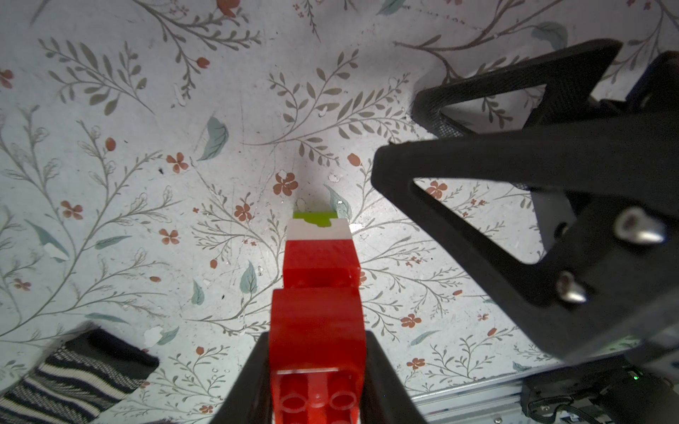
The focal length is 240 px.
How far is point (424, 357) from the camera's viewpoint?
233mm

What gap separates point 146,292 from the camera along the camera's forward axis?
187mm

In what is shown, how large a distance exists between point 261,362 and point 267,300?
133mm

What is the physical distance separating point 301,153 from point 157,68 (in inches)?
3.27

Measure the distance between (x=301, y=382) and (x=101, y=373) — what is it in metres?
0.260

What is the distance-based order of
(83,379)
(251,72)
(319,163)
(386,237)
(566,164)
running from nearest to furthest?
(566,164) → (251,72) → (319,163) → (386,237) → (83,379)

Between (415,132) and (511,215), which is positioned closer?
(415,132)

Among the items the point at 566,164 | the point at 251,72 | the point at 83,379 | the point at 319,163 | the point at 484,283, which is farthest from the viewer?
the point at 83,379

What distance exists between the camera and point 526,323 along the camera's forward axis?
7.0 centimetres

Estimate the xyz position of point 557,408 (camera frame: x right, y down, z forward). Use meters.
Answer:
(0.266, 0.209, 0.269)

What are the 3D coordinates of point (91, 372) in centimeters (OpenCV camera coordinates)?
(-20.9, 13.7, 21.4)

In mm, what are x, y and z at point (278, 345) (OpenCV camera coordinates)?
(-13, 37, 71)

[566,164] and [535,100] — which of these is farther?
[535,100]

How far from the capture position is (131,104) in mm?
129

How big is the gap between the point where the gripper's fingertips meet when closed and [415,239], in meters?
0.106

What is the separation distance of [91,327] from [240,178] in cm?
19.3

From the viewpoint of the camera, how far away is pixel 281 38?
118 millimetres

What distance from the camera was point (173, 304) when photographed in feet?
0.635

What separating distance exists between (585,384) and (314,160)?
0.375 metres

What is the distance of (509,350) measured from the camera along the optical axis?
23.5 cm

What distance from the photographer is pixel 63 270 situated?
177mm

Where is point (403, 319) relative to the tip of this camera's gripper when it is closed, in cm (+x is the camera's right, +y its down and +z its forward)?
(7.0, 4.0, 11.5)

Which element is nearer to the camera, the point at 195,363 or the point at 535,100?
the point at 535,100

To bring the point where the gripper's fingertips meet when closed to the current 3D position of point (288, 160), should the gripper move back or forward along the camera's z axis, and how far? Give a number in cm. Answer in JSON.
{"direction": "forward", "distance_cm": 4.9}

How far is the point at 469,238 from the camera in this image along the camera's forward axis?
7.2 cm

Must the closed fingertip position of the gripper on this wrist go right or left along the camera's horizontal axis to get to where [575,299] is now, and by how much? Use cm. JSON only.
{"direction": "right", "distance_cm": 6.2}

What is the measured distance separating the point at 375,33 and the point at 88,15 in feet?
0.451
